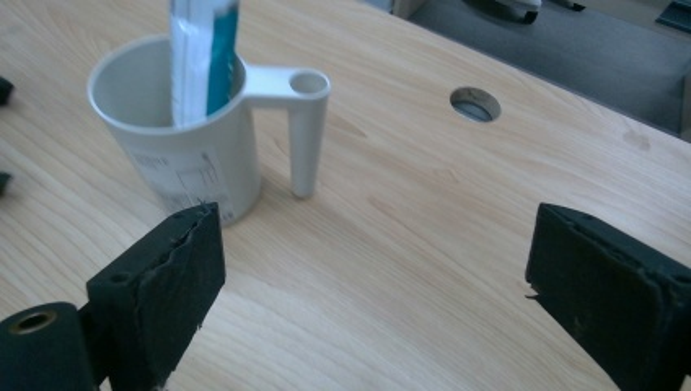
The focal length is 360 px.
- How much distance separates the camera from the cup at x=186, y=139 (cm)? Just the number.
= 16.3
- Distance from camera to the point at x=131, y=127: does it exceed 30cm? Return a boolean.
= false
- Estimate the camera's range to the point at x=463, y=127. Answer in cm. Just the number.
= 31.8
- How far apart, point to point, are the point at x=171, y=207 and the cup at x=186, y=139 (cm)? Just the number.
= 6.6
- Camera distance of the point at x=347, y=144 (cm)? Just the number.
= 29.4
